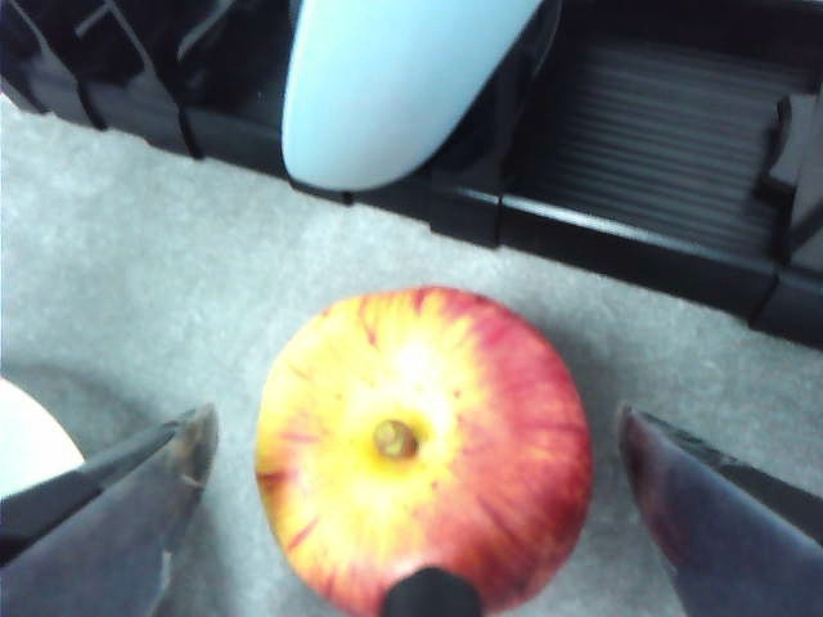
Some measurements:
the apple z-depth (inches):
4.1
